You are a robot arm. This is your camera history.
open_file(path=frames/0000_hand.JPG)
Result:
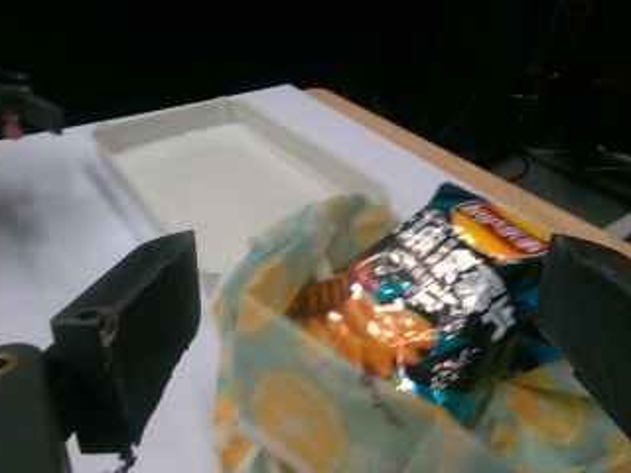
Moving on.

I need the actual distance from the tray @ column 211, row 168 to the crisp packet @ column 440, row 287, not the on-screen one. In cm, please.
36.0
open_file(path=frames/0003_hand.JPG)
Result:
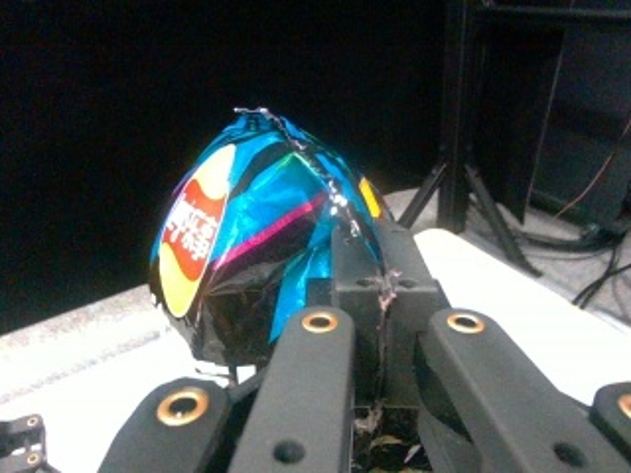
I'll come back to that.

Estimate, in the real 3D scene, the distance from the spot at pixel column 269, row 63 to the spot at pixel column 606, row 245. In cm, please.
126.4
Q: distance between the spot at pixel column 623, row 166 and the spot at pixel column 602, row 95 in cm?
23.7
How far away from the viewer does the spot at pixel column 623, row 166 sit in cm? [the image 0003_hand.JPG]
125.5
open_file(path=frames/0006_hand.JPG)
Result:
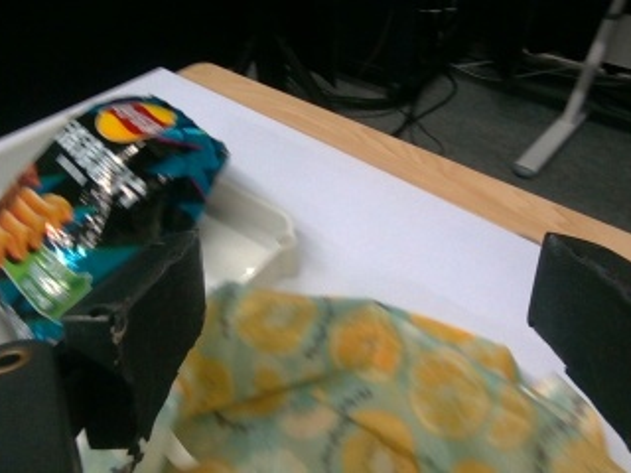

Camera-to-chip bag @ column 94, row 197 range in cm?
30.1
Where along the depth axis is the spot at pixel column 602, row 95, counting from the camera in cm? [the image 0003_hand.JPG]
117.1
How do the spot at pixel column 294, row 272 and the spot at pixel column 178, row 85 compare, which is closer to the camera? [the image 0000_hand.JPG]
spot at pixel column 294, row 272
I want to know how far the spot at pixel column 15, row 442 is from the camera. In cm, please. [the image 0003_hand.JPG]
24.3
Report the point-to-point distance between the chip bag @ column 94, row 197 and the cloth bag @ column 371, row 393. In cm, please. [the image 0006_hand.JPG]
22.9
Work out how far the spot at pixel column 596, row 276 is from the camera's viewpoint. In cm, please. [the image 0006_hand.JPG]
7.6
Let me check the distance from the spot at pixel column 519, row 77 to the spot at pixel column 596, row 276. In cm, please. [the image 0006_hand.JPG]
194.9
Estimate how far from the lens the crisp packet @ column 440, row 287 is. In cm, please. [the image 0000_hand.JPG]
24.5
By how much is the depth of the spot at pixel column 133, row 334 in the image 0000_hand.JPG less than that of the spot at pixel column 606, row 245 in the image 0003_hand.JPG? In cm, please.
137.6
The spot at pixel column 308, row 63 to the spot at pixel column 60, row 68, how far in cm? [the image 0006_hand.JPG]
82.8
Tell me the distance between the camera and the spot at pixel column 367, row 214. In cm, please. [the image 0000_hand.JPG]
33.0
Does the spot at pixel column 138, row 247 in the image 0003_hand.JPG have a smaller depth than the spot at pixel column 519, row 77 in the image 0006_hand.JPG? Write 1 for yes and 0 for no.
1
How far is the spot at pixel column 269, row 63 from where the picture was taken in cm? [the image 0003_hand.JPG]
109.7
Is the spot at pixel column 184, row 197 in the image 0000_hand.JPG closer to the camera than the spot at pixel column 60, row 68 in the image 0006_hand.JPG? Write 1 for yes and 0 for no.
1
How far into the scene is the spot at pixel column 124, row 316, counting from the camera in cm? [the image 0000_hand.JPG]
6.7
